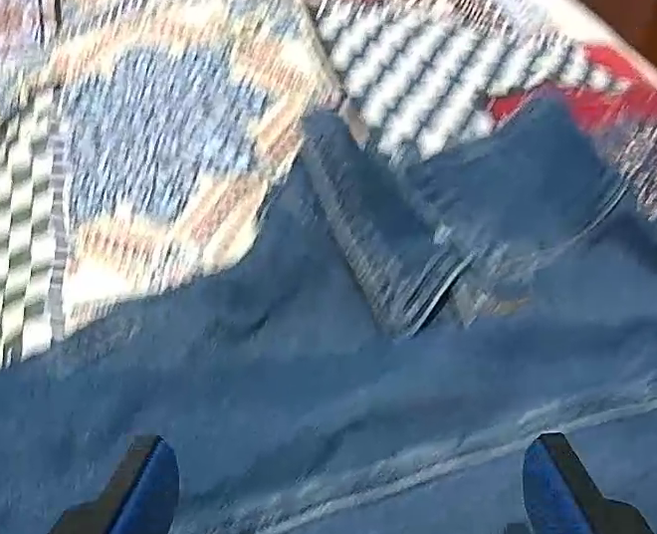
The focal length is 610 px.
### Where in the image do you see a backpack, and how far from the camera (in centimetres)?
not in the image

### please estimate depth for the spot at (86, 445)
19.6 centimeters

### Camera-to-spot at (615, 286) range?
27.1 centimeters

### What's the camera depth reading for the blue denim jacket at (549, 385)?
22.4 centimeters

